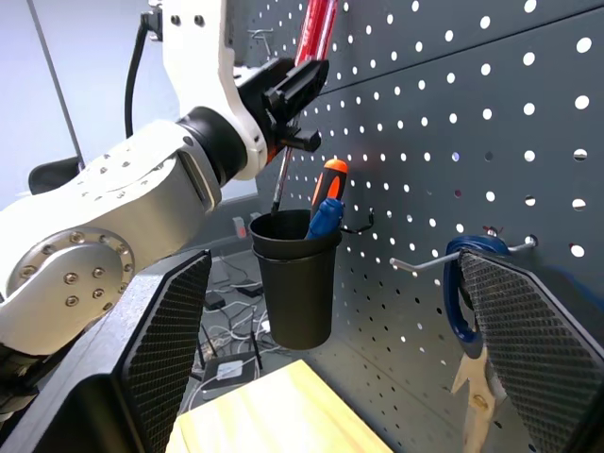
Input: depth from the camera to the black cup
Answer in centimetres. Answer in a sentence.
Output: Measured from the camera, the black cup is 29.9 cm away.
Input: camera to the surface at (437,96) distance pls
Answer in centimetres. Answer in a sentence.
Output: Relative to the camera, the surface at (437,96) sits at a depth of 23.0 cm.
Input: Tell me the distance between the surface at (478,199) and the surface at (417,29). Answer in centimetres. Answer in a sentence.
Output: From the surface at (478,199) to the surface at (417,29) it is 11.2 cm.
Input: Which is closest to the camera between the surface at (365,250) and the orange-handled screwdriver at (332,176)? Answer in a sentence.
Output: In this photo, of the surface at (365,250) and the orange-handled screwdriver at (332,176), the one closer to the camera is the orange-handled screwdriver at (332,176).
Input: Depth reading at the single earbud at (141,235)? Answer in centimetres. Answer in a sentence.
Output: I don't see any single earbud in this image.
